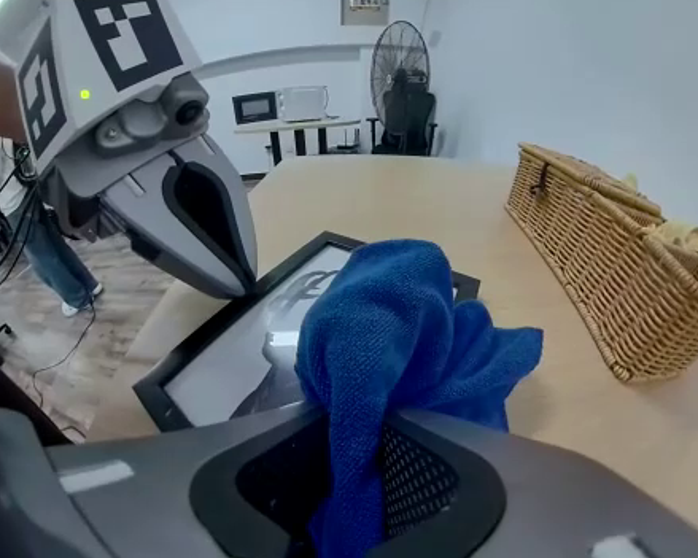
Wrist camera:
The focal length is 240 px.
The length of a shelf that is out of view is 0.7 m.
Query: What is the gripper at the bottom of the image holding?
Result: A blue cloth
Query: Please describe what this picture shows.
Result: Two grippers are working at a light wooden table that holds a black-framed picture and a wicker basket, with a blue cloth in the nearer gripper and a fan in the background.
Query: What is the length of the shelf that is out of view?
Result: The shelf is 0.7 m long.
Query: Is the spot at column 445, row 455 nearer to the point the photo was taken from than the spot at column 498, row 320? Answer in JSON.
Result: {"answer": true}
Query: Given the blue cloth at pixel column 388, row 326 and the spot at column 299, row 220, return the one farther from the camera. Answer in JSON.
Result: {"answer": "spot at column 299, row 220"}
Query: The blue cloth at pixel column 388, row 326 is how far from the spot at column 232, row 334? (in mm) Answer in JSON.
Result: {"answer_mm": 105}
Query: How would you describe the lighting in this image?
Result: The scene is brightly and fairly evenly lit.
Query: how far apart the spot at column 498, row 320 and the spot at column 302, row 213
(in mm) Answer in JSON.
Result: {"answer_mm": 248}
